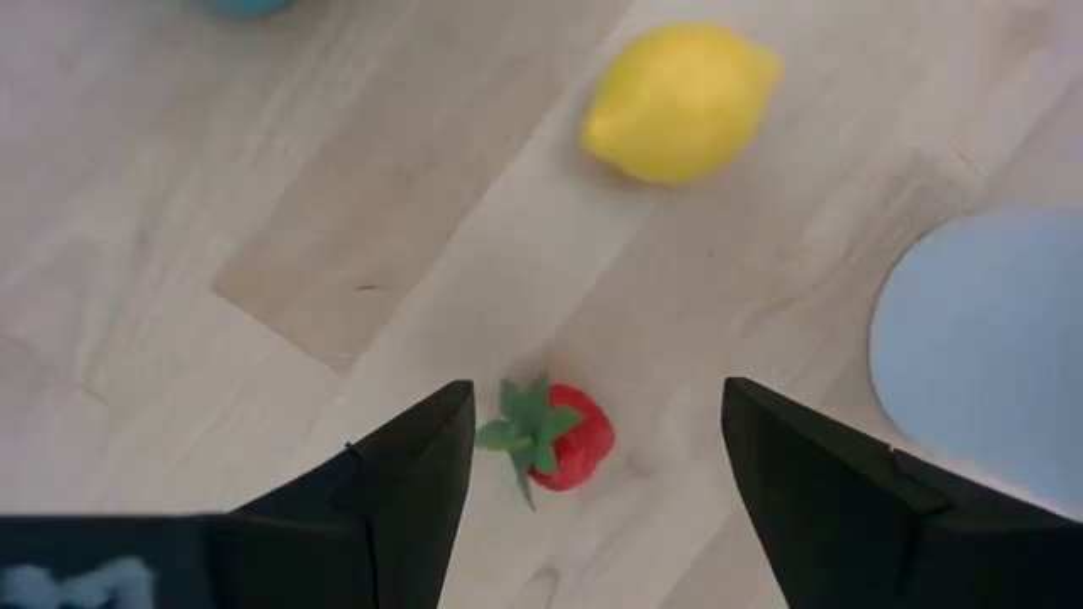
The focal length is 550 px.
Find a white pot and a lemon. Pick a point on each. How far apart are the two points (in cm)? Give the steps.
White pot: at (992, 354), depth ≈ 16.3 cm
Lemon: at (681, 102), depth ≈ 14.4 cm
Offset across the image ≈ 11.9 cm
Depth offset = 16.3 - 14.4 = 1.9 cm
Total distance = √(offset across the image² + depth offset²) = √(11.9² + 1.9²) = 12.1 cm
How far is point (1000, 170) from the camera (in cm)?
20.2
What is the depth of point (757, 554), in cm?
20.5
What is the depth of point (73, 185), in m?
0.156
